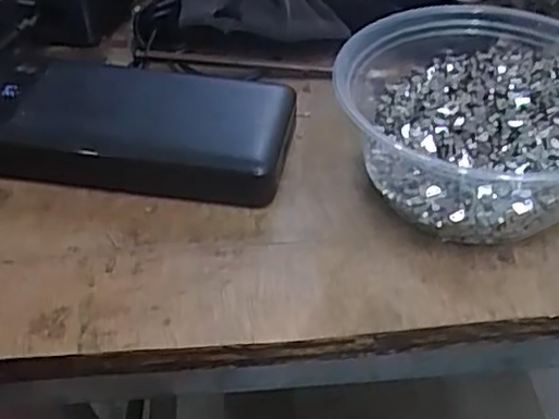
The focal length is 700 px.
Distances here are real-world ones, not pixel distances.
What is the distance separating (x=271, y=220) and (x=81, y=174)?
0.094 metres

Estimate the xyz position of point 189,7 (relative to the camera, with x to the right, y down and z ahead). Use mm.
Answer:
(-53, -119, 424)

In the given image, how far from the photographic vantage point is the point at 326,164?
357 millimetres

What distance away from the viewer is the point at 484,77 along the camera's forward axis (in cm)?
34.0

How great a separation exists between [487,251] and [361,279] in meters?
0.059

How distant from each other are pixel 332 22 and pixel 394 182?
0.141 metres

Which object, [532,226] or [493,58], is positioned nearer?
[532,226]

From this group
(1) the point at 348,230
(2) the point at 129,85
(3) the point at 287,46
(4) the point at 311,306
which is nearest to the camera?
(4) the point at 311,306

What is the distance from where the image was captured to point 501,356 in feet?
1.068

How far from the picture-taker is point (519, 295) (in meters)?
0.287

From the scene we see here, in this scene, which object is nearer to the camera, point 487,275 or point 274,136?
point 487,275

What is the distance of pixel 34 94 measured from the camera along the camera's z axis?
35.6 centimetres

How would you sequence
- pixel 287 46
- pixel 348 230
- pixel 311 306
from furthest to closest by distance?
1. pixel 287 46
2. pixel 348 230
3. pixel 311 306

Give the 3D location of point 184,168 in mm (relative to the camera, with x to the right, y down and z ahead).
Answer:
(-43, -19, 326)

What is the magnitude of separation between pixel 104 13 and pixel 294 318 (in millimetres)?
321

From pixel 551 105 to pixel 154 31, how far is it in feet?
0.766

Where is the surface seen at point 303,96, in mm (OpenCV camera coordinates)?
(14, -64, 404)

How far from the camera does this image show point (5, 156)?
0.341 m

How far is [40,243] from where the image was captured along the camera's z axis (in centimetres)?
31.7

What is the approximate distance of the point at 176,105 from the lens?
34.6cm

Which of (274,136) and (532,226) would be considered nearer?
(532,226)

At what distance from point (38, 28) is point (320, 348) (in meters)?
0.263

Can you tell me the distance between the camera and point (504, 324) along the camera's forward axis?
0.919 ft
